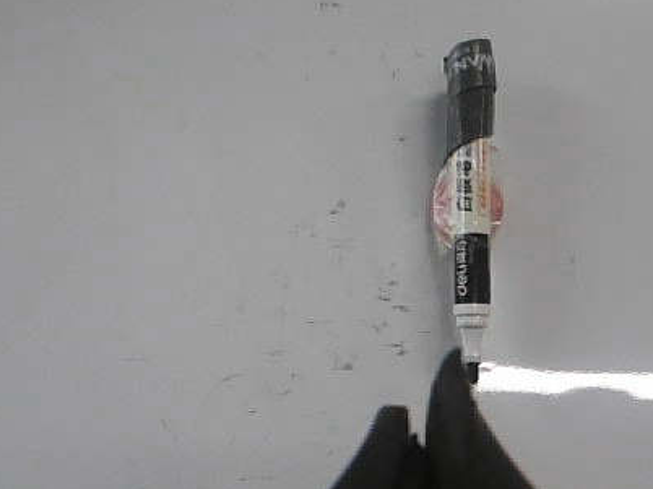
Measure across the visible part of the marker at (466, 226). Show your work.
Real size ≈ 13.1 cm
Endpoints: (465, 366), (469, 41)
Apparent size = √((469 - 465)² + (366 - 41)²) = 325 px
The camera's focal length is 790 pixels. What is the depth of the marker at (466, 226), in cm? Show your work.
Depth = focal length × real size / apparent size = 790 × 13.1 / 325 = 31.8 cm
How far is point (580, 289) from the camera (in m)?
0.335
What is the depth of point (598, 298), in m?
0.335
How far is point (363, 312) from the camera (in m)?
0.332
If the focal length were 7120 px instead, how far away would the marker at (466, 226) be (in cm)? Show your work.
Depth = focal length × real size / apparent size = 7120 × 13.1 / 325 = 287.0 cm
